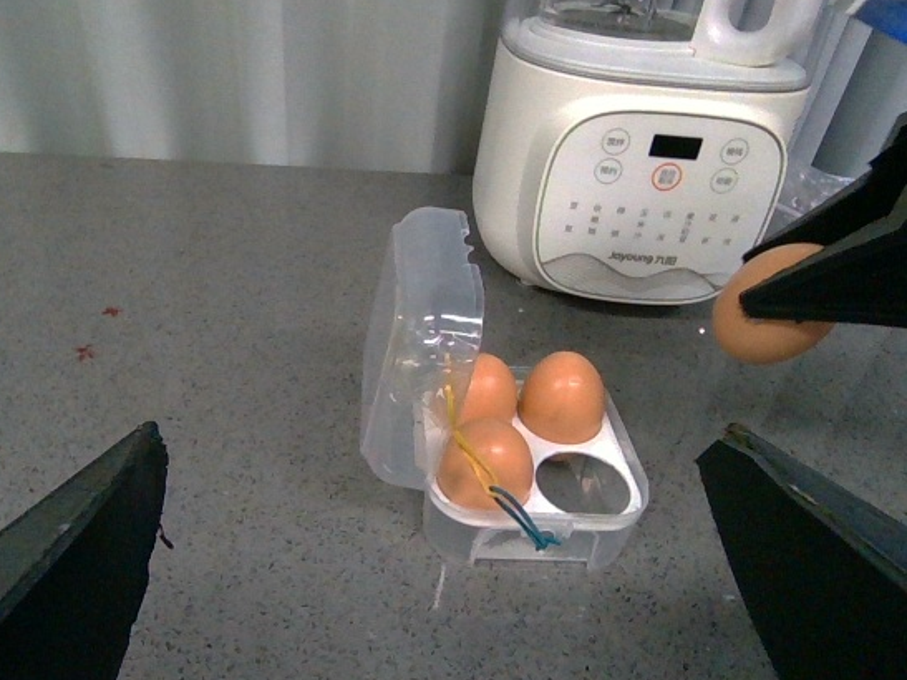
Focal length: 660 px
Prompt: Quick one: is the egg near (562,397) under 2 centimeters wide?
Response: no

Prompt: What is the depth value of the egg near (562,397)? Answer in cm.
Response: about 31.0 centimeters

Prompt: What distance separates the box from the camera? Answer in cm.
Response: about 29.4 centimeters

